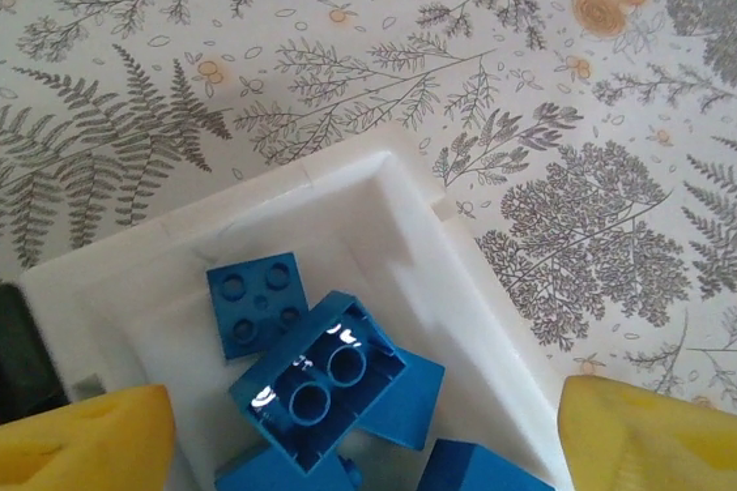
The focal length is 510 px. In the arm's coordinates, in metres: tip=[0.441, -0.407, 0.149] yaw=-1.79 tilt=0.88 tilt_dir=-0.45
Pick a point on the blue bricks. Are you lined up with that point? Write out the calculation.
Blue bricks: pixel (319, 388)
Going straight down, the gripper lands at: (306, 417)
Gap right in the picture ≈ 0.004 m
Gap up in the picture ≈ 0.009 m
Picture right, in the arm's axes = (cos(yaw), sin(yaw)) = (cos(-1.79), sin(-1.79)) = (-0.217, -0.976)
Picture up, in the arm's axes = (-sin(yaw), cos(yaw)) = (0.976, -0.217)
Move = gap right × picture right + gap up × picture up = 0.004 × (-0.217, -0.976) + 0.009 × (0.976, -0.217) = (0.008, -0.006) m
New position = tip + move = (0.441, -0.407) + (0.008, -0.006) = (0.449, -0.413) m
Distance to move = √(0.008² + (-0.006)²) = 0.010 m
Lined up (within 0.02 m)? 0.010 < 0.02, so yes
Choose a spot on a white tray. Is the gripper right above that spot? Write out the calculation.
White tray: pixel (376, 187)
Going straight down, the gripper lands at: (306, 417)
Gap right in the picture ≈ 0.021 m
Gap up in the picture ≈ 0.075 m
Picture right, in the arm's axes = (cos(yaw), sin(yaw)) = (cos(-1.79), sin(-1.79)) = (-0.217, -0.976)
Picture up, in the arm's axes = (-sin(yaw), cos(yaw)) = (0.976, -0.217)
Move = gap right × picture right + gap up × picture up = 0.021 × (-0.217, -0.976) + 0.075 × (0.976, -0.217) = (0.069, -0.037) m
New position = tip + move = (0.441, -0.407) + (0.069, -0.037) = (0.510, -0.444) m
Distance to move = √(0.069² + (-0.037)²) = 0.078 m
Lined up (within 0.02 m)? 0.078 ≥ 0.02, so no
